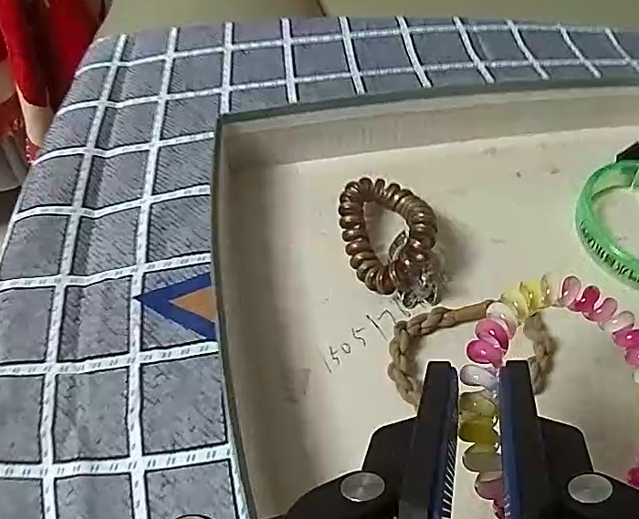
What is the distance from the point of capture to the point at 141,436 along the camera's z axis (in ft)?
0.645

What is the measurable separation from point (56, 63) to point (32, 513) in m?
0.654

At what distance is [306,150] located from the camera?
0.267 meters

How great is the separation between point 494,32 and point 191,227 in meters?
0.247

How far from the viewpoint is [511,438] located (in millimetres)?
89

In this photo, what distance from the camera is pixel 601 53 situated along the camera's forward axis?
0.341 m

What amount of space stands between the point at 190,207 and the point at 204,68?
0.121 m

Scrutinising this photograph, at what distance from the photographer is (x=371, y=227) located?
242 mm

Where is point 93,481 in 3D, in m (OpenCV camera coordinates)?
(-0.088, 0.079, 0.186)

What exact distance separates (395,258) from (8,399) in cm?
17.2

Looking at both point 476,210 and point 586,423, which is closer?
point 586,423

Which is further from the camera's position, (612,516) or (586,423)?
(586,423)

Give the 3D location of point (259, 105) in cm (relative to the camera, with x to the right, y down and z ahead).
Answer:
(-3.7, -8.6, 31.2)

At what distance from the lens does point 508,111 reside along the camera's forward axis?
26.6 cm

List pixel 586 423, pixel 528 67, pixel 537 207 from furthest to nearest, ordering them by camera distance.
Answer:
pixel 528 67 → pixel 537 207 → pixel 586 423

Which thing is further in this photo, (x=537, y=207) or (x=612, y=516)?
(x=537, y=207)

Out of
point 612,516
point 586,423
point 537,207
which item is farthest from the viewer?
point 537,207

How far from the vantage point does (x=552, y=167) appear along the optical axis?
0.855ft

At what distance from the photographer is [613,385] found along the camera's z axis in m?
0.186

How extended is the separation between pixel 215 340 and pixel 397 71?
20.1 centimetres

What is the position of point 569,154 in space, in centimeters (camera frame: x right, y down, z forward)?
(12.7, -5.5, 26.7)

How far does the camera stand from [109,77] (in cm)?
33.6

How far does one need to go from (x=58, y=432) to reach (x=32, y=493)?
0.027m
